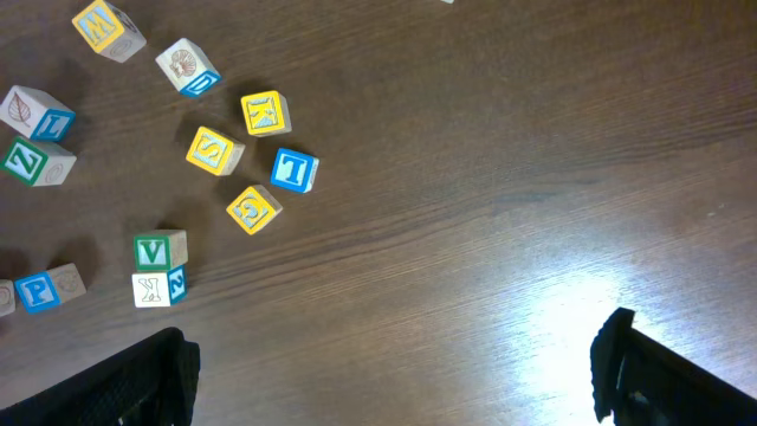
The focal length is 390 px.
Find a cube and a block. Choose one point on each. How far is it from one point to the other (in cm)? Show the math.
Cube: at (256, 207), depth ≈ 31.7 cm
Block: at (193, 75), depth ≈ 30.3 cm
Gap in the image plane ≈ 11.5 cm
Depth gap = 31.7 − 30.3 = 1.4 cm
Straight-line distance = √(gap in the image plane² + depth gap²) = √(11.5² + 1.4²) = 11.6 cm
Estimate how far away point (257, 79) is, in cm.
33.4
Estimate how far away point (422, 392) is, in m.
0.37
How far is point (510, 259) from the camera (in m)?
0.36
